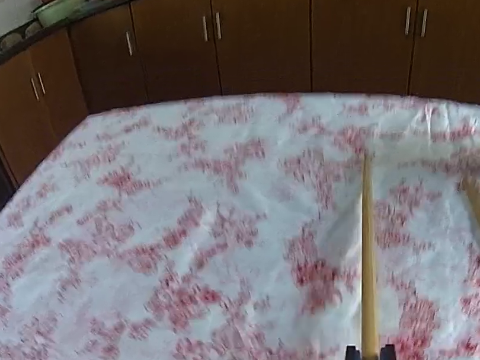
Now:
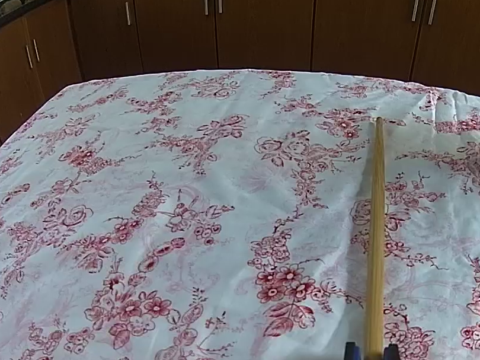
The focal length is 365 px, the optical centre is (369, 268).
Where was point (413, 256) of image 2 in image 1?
[418, 244]
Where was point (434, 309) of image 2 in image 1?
[437, 285]
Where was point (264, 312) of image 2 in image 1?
[300, 295]
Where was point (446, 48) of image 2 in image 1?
[440, 58]
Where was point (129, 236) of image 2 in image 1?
[178, 243]
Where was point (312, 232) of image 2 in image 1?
[334, 231]
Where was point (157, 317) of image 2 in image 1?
[210, 303]
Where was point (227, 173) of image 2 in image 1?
[257, 187]
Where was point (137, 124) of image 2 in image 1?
[167, 149]
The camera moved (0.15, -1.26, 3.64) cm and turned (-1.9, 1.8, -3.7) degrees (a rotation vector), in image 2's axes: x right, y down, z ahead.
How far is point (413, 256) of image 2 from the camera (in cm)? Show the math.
Same point in image 1: (418, 244)
Lens distortion: small
With the camera's turn undone = (418, 244) rotated by (1.9, -1.8, 3.7) degrees = (408, 235)
Shift in y = 235 - 256 = -21 px
Pixels from centre = 235 - 268 = -33 px
Depth = (focal length * move down - pixels from centre * move ahead) / shift = (365 * (-1.26) - (-33) * 3.64) / (-21) = (-459.9 - (-120.12)) / (-21) = -339.78 / (-21) = 16.2 cm
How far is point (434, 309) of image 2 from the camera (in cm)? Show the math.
Same point in image 1: (437, 285)
Lens distortion: small
With the camera's turn undone = (437, 285) rotated by (1.9, -1.8, 3.7) degrees = (424, 277)
Shift in y = 277 - 309 = -32 px
Pixels from centre = 277 - 268 = 9 px
Depth = (focal length * move down - pixels from centre * move ahead) / shift = (365 * (-1.26) - 9 * 3.64) / (-32) = (-459.9 - 32.76) / (-32) = -492.66 / (-32) = 15.4 cm
